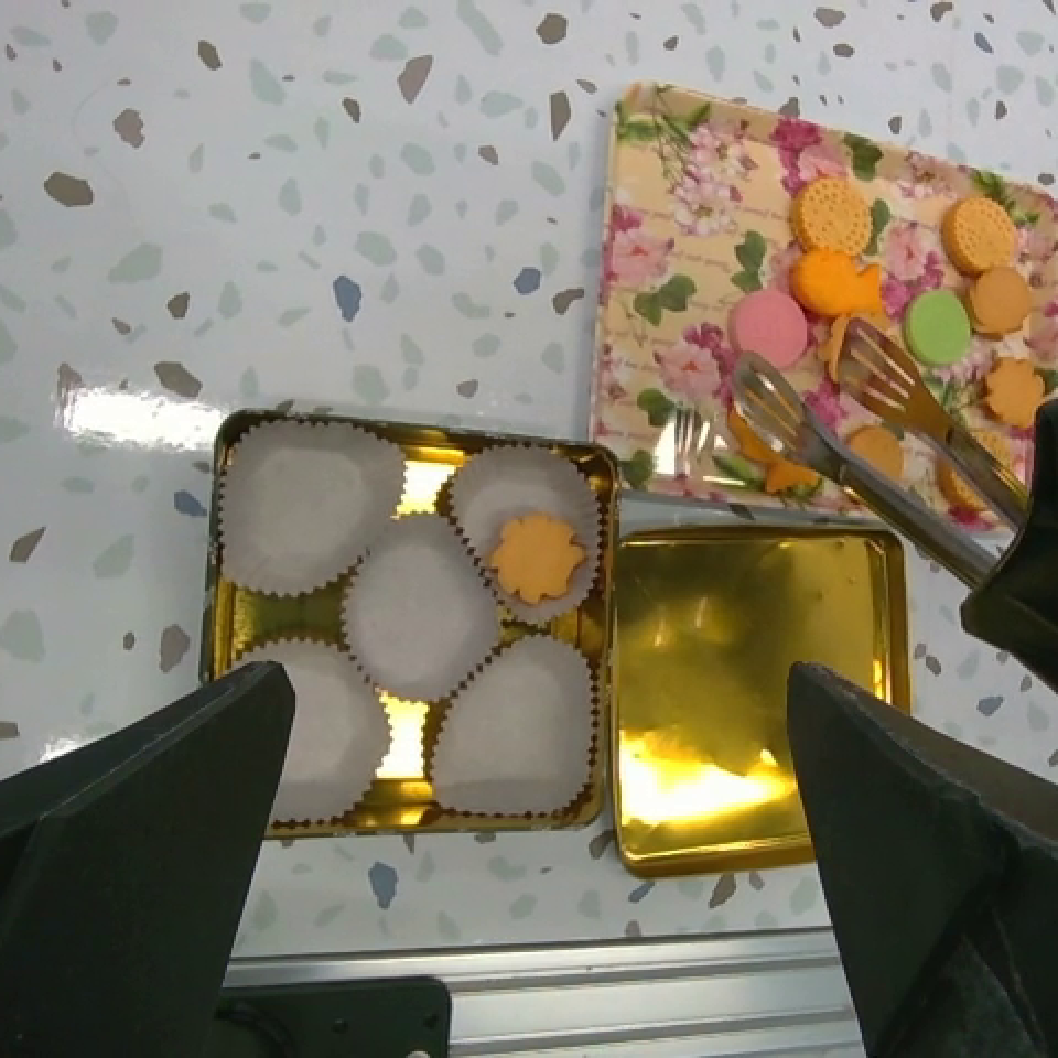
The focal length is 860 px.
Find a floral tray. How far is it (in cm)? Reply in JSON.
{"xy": [708, 170], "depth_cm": 46.1}
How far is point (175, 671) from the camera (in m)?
0.373
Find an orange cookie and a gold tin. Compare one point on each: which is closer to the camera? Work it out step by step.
Orange cookie: at (977, 230), depth ≈ 50.3 cm
Gold tin: at (724, 605), depth ≈ 45.5 cm
Depths: 45.5 < 50.3
Answer: gold tin
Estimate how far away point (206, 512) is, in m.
0.379
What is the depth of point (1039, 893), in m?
0.069
